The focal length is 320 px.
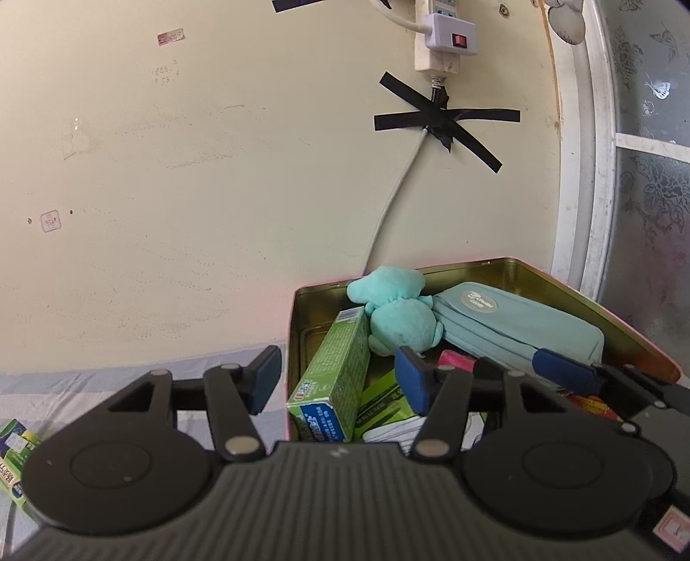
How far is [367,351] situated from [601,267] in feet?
1.474

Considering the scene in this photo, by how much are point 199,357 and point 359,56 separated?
419mm

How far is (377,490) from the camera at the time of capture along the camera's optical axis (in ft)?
0.158

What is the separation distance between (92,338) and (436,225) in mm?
498

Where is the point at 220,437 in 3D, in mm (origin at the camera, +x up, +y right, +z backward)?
(-35, -26, -62)

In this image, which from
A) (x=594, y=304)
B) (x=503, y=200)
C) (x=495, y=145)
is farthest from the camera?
(x=503, y=200)

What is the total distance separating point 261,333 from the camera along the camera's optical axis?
40.1 cm

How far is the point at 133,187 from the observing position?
11.80 inches

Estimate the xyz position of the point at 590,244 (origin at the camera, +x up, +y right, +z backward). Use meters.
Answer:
(0.058, 0.447, -0.434)

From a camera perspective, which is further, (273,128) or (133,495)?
(273,128)

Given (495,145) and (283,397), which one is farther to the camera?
(495,145)

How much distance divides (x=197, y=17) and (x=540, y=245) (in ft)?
1.971

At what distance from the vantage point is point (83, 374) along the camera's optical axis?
340 mm

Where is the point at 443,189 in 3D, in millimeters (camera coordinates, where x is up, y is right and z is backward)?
(114, 140, -392)

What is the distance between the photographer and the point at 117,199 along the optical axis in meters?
0.298

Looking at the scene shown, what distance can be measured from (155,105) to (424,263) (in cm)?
38.7

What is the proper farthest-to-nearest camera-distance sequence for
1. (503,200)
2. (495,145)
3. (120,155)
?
1. (503,200)
2. (495,145)
3. (120,155)

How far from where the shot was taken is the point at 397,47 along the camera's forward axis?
309 millimetres

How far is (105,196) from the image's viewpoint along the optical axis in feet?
0.962

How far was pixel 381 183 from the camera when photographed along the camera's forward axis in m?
0.370

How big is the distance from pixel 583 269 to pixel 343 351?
0.499m

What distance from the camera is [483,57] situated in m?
0.334

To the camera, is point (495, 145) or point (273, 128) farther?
point (495, 145)
